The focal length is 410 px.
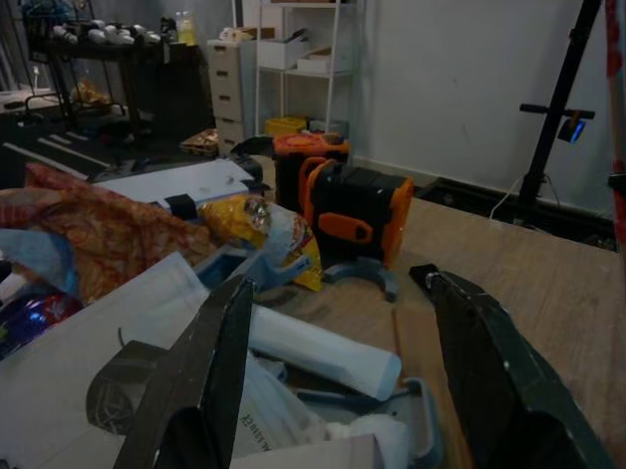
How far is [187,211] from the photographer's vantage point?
1.189ft

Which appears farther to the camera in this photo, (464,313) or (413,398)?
(413,398)

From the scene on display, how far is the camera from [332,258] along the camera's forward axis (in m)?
0.365

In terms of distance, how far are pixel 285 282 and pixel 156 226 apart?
0.105 meters

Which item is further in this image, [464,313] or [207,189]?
[207,189]

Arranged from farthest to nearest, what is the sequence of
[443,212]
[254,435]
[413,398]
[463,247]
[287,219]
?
[443,212] → [463,247] → [287,219] → [413,398] → [254,435]

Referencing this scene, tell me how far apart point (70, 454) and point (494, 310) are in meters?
0.178

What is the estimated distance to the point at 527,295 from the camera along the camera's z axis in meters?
0.337

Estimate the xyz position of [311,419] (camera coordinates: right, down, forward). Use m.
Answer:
(-0.001, 0.091, 0.195)

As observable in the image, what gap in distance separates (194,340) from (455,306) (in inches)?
2.37

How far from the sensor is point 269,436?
18.0cm

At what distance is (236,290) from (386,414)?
161mm

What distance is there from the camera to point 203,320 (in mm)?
84

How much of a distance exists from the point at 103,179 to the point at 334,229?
0.287 m

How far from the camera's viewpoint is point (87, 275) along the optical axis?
241 mm

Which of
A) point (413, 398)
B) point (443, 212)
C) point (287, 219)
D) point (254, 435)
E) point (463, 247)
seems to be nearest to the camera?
point (254, 435)

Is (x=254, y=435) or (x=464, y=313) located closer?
(x=464, y=313)

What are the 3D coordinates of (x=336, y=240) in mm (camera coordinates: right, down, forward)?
(21, 5, 360)

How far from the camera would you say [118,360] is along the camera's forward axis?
7.69 inches

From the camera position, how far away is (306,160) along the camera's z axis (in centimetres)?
41.6

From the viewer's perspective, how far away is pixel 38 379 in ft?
0.631

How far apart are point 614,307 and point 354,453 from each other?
308mm

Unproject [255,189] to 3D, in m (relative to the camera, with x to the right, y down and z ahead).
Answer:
(-0.056, -0.045, 0.395)
